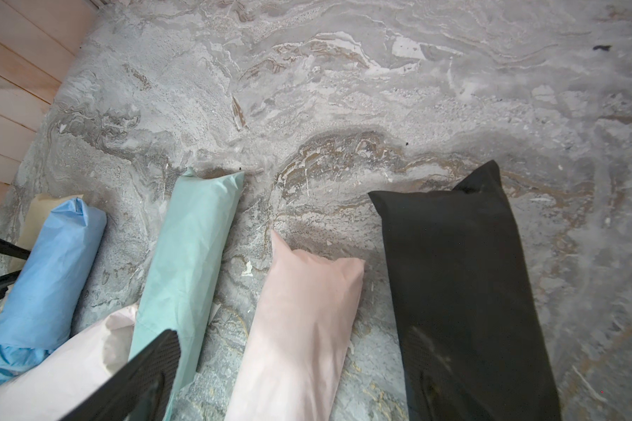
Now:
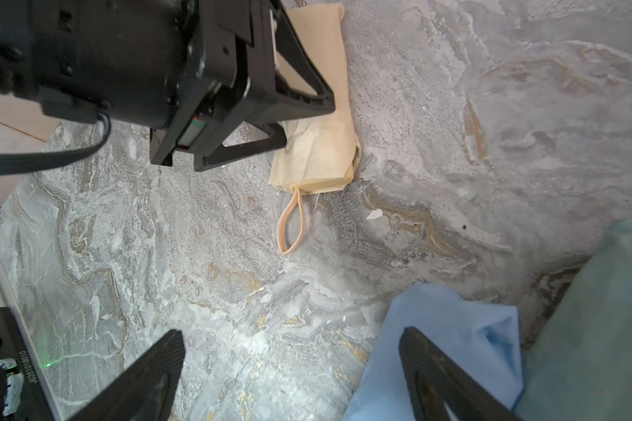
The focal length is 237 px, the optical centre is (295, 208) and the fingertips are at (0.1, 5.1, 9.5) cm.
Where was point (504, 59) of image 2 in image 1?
[246, 68]
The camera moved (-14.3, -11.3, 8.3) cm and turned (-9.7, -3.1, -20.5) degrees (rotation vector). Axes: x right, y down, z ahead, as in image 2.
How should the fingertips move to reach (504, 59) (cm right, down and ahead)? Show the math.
In image 1: (246, 68)
Lens distortion: small
Without the rotation = (246, 68) rotated by (9.7, 3.1, 20.5) degrees = (320, 1)
Parallax in x = 320 - 504 = -184 px
Pixels from centre = 320 - 295 = 25 px
Depth = (focal length * move right - pixels from centre * move ahead) / parallax = (237 * (-14.3) - 25 * 8.3) / (-184) = (-3389.1 - 207.5) / (-184) = -3596.6 / (-184) = 19.5 cm
Right of the camera ~ 17.3 cm
Down from the camera ~ -11.4 cm
Offset = (right, down, depth) - fingertips = (17.3, -11.4, 19.5) - (0.1, 5.1, 9.5) = (17.2, -16.5, 10.0) cm
Would closing now pinch that exact spot? no
